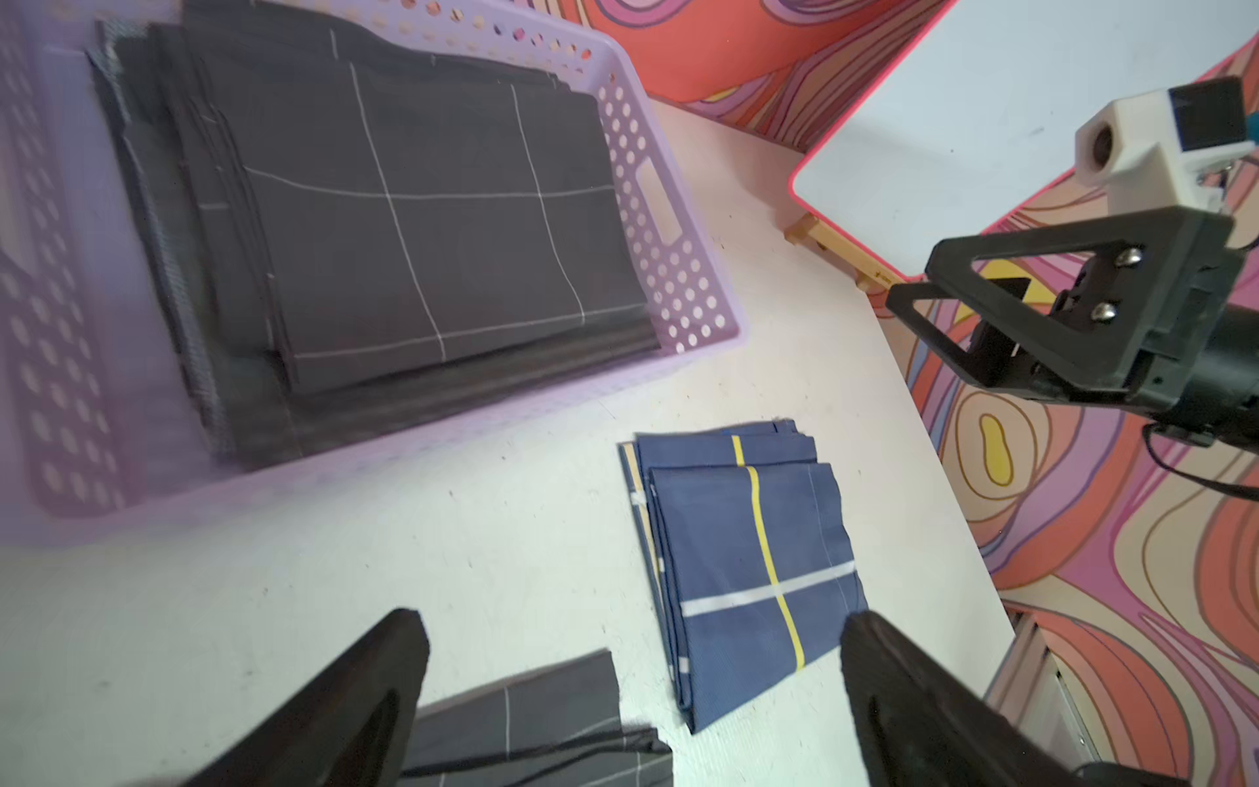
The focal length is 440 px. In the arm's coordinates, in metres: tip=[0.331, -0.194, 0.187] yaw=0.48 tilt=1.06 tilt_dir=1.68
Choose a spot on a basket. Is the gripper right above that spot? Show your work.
Basket: at (107, 463)
Going straight down, the gripper lands at: (445, 634)
Error right in the picture: about -0.137 m
Error up in the picture: about 0.053 m
Picture right, in the arm's axes = (cos(yaw), sin(yaw)) = (cos(0.48), sin(0.48)) = (0.887, 0.462)
Picture up, in the arm's axes = (-sin(yaw), cos(yaw)) = (-0.462, 0.887)
Move = error right * picture right + error up * picture up = -0.137 * (0.887, 0.462) + 0.053 * (-0.462, 0.887) = (-0.146, -0.016) m
Target = tip + move = (0.331, -0.194) + (-0.146, -0.016) = (0.185, -0.210) m
Length of the move = sqrt((-0.146)^2 + (-0.016)^2) = 0.147 m
Lined up (within 0.02 m)? 0.147 >= 0.02, so no
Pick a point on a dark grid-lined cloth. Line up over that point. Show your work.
Dark grid-lined cloth: at (758, 591)
Going straight down, the gripper lands at: (445, 634)
Error right in the picture: about 0.222 m
Error up in the picture: about 0.026 m
Picture right, in the arm's axes = (cos(yaw), sin(yaw)) = (cos(0.48), sin(0.48)) = (0.887, 0.462)
Picture up, in the arm's axes = (-sin(yaw), cos(yaw)) = (-0.462, 0.887)
Move = error right * picture right + error up * picture up = 0.222 * (0.887, 0.462) + 0.026 * (-0.462, 0.887) = (0.185, 0.126) m
Target = tip + move = (0.331, -0.194) + (0.185, 0.126) = (0.516, -0.068) m
Length of the move = sqrt(0.185^2 + 0.126^2) = 0.224 m
Lined up to begin with (within 0.02 m)? 0.224 >= 0.02, so no
